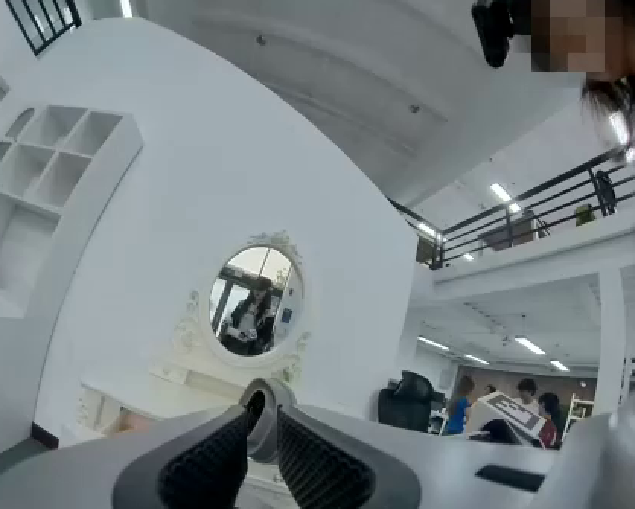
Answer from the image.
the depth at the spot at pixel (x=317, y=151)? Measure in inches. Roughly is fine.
Its depth is about 58 in.

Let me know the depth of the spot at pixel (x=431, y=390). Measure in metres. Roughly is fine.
Its depth is about 1.24 m.

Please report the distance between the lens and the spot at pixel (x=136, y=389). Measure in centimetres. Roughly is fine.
Close to 51 cm.

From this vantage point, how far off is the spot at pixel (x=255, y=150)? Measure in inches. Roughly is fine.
It's about 52 in away.

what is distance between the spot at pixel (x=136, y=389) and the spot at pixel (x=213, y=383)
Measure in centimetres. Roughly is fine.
I'd say 34 cm.

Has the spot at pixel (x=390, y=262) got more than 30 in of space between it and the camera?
Yep

